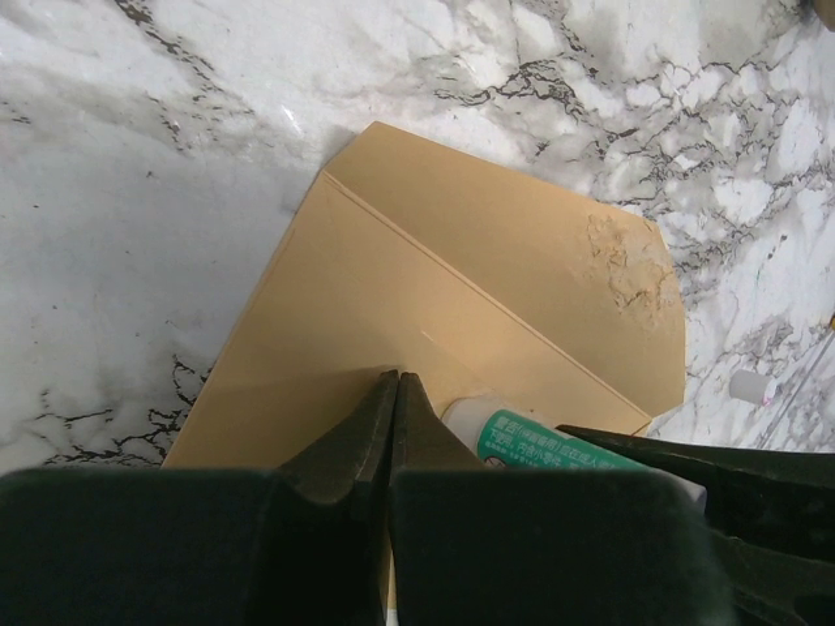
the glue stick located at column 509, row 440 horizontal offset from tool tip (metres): right: 0.03
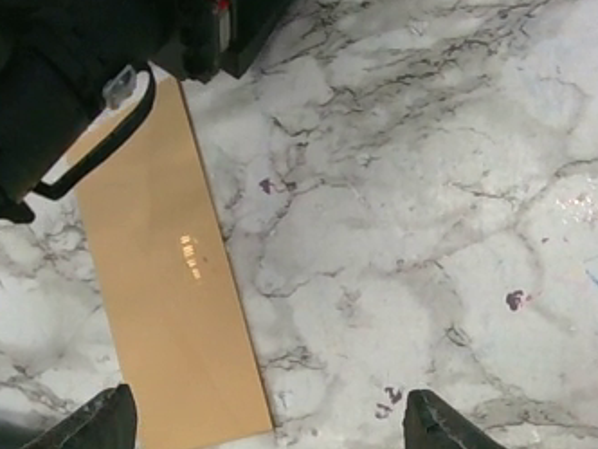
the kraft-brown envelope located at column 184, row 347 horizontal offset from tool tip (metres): left: 0.06
